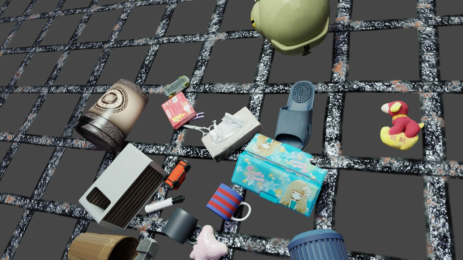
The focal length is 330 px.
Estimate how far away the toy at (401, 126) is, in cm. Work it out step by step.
Endpoints: (401, 101), (401, 150)
Physical size ≈ 13.0 cm
Apparent size = 150 − 101 = 49 px
Distance = focal length × physical size / apparent size = 330 × 13.0 / 49 = 87.6 cm
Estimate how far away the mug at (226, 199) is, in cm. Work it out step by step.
Endpoints: (213, 193), (247, 217)
Physical size ≈ 11.4 cm
Apparent size = √((247 − 213)² + (217 − 193)²) = 42 px
Distance = focal length × physical size / apparent size = 330 × 11.4 / 42 = 89.6 cm
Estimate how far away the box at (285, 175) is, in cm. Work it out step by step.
Endpoints: (238, 155), (320, 190)
Physical size ≈ 23.5 cm
Apparent size = √((320 − 238)² + (190 − 155)²) = 89 px
Distance = focal length × physical size / apparent size = 330 × 23.5 / 89 = 87.1 cm
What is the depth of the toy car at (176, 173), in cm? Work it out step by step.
Endpoints: (186, 160), (169, 189)
Physical size ≈ 10.2 cm
Apparent size = √((186 − 169)² + (189 − 160)²) = 34 px
Distance = focal length × physical size / apparent size = 330 × 10.2 / 34 = 99.0 cm
